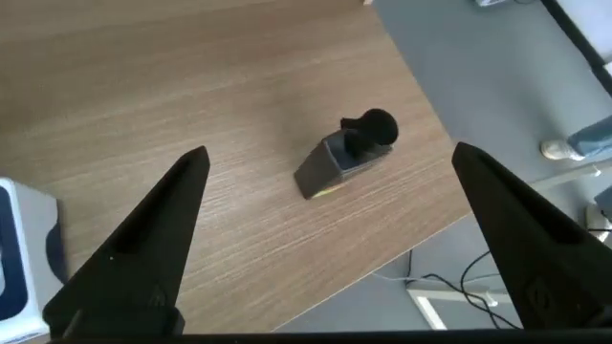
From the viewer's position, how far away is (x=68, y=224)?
0.268 m

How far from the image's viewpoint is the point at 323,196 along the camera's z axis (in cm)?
35.4

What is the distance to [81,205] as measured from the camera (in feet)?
0.896

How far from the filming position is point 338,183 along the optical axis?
31.1cm

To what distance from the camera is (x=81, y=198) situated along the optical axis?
0.901 ft

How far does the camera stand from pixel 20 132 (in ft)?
0.896

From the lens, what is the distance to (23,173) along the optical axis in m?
0.269

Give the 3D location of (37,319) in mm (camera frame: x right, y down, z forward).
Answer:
(-182, 101, 210)

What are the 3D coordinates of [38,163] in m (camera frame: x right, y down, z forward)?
(-0.234, -0.006, 0.272)

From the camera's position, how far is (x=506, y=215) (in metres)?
0.094

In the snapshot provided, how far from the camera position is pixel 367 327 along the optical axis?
1.053 meters
